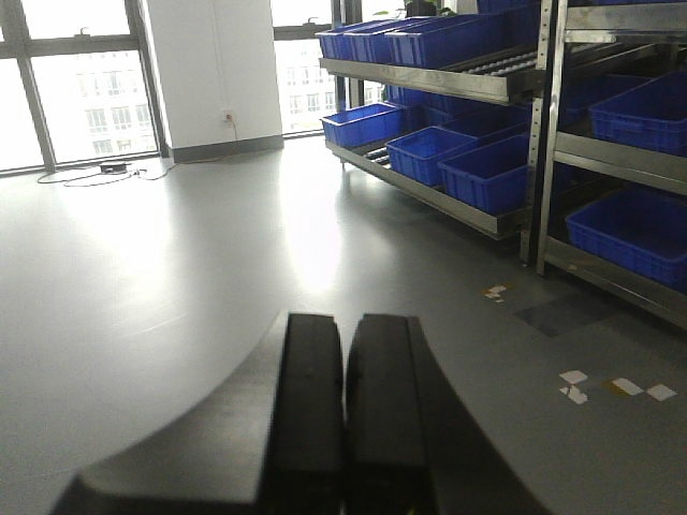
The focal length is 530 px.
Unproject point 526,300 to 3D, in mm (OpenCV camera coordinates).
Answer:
(692, 242, 1897)

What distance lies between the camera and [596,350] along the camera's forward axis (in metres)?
1.617

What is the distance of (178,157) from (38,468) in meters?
2.930

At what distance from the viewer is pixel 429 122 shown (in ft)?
10.594

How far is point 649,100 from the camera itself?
1.853 meters

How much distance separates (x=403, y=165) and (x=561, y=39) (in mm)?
1046

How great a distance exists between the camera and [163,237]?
258.4 cm

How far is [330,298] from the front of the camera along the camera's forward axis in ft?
6.433

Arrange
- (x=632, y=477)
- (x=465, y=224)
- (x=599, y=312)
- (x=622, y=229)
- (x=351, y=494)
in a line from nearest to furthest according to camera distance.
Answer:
1. (x=351, y=494)
2. (x=632, y=477)
3. (x=599, y=312)
4. (x=622, y=229)
5. (x=465, y=224)

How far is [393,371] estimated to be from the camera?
3.77 inches

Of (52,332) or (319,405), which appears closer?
(319,405)

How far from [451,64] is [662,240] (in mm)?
1128

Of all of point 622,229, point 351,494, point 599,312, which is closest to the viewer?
point 351,494

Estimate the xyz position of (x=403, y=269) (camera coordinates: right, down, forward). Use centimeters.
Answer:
(28.7, 14.8, 214.1)

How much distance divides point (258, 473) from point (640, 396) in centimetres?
164.7

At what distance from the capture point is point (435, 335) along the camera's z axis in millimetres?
1731

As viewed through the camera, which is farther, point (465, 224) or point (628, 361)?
point (465, 224)

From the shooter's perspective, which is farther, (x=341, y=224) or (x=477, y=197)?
(x=341, y=224)

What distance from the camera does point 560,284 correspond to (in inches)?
78.56

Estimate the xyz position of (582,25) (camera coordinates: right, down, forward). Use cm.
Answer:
(77.8, -64.9, 166.3)

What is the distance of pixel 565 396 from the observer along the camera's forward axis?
1.443 m

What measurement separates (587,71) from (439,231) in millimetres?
898

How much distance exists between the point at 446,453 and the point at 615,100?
2034 millimetres
